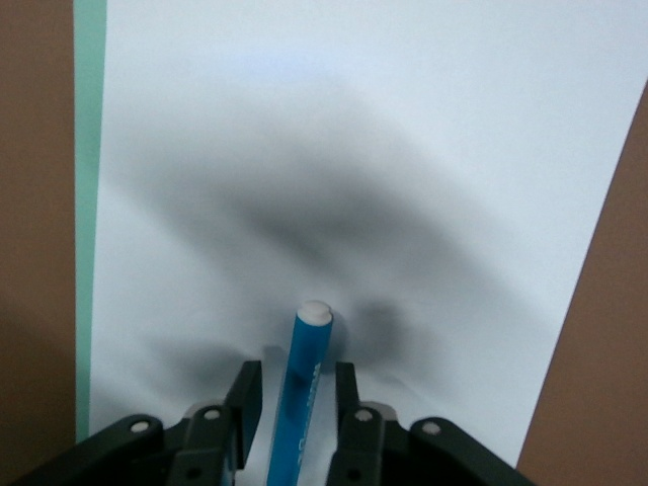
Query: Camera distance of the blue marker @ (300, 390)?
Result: ~17.4 cm.
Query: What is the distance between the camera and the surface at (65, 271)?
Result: ~18.0 cm.
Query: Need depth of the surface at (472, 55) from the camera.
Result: ~15.2 cm.
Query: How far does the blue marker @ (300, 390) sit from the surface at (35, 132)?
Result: ~15.9 cm.
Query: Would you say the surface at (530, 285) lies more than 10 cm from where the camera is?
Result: Yes.
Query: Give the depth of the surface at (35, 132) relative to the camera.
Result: ~16.5 cm.
